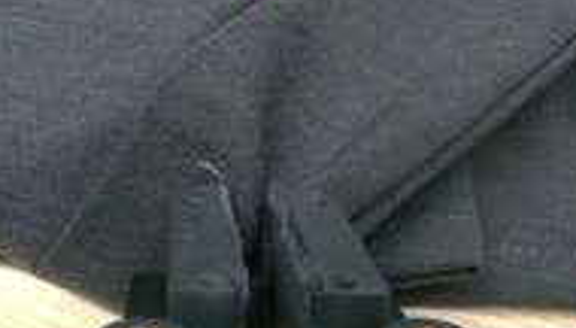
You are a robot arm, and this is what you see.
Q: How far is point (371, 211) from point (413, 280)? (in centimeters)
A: 1.7 centimeters.
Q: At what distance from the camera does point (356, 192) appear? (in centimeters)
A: 13.8 centimeters.
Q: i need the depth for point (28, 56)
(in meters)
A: 0.157 meters.
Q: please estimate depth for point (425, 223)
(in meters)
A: 0.143 meters.
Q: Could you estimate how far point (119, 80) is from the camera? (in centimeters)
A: 15.2 centimeters.
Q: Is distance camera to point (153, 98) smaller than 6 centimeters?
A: No.
